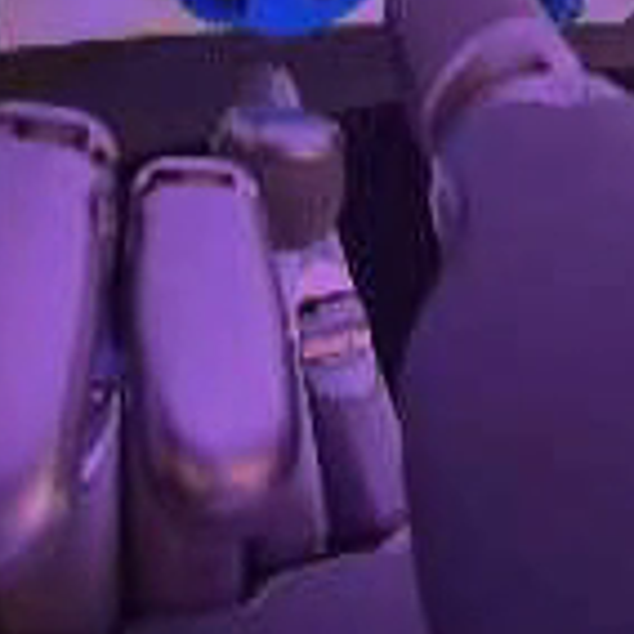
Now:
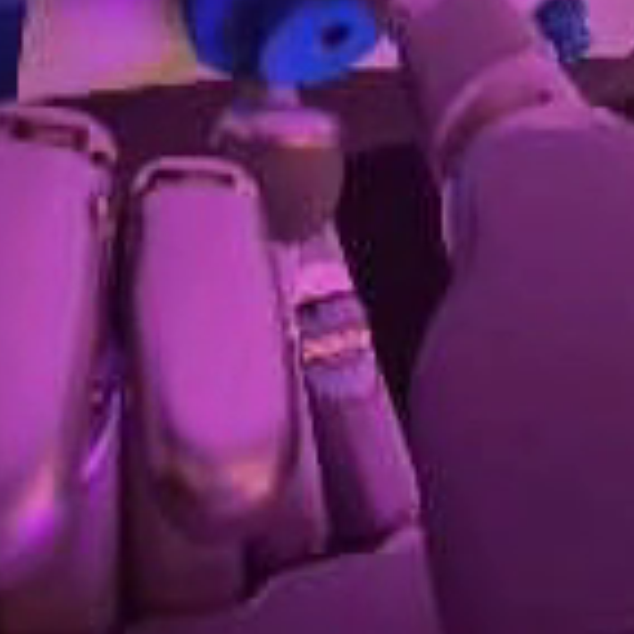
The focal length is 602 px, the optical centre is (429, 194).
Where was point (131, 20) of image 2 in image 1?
out of view
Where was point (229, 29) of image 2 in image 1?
out of view
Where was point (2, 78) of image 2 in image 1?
out of view
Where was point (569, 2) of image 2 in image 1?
out of view
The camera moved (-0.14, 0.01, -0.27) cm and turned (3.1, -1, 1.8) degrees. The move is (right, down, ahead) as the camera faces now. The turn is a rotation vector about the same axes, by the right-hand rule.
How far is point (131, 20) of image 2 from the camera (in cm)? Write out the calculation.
In image 1: out of view, so can't triangulate
Depth by eye ≈ 12.5 cm
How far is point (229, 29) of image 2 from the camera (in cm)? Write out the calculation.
In image 1: out of view, so can't triangulate
Depth by eye ≈ 12.6 cm
